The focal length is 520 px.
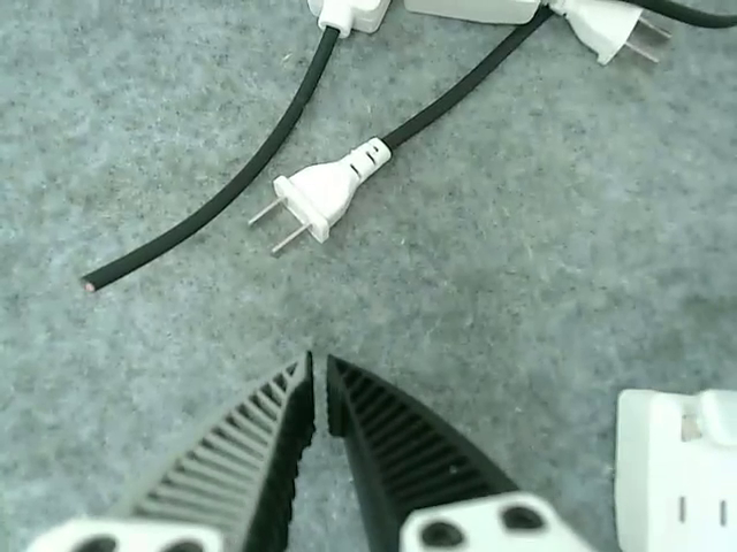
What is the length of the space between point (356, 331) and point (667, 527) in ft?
0.336

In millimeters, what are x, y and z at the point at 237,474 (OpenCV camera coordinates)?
(-21, 33, 86)

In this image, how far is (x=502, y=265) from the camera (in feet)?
0.583

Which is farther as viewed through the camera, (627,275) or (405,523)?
(627,275)

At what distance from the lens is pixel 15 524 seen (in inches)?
5.83

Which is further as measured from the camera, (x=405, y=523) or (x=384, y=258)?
(x=384, y=258)

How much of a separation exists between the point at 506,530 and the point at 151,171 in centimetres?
15.6

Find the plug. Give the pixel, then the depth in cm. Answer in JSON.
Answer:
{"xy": [317, 199], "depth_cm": 16.5}

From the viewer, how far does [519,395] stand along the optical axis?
168 mm

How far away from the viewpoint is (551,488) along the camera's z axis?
6.35 inches

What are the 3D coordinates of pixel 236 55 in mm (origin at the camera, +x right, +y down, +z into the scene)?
(-47, -80, 190)

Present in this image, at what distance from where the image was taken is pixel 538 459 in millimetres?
163

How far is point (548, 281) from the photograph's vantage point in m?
0.177

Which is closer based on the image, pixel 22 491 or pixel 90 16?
pixel 22 491

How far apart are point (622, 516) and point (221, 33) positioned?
0.689 ft

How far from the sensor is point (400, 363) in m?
0.167

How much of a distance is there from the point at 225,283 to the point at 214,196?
0.099 ft

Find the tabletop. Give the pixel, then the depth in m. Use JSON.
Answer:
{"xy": [518, 289], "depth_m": 0.176}

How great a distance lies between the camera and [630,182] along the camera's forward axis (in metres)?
0.189
